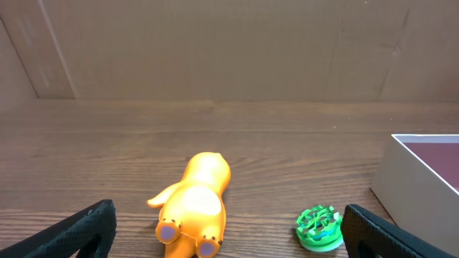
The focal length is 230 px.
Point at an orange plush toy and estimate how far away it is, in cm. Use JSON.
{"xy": [190, 228], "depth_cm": 20.9}
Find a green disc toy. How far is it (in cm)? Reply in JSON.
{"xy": [319, 221], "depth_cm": 24.7}
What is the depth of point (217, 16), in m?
0.51
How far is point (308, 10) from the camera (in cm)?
49.9
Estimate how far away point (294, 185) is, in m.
0.34
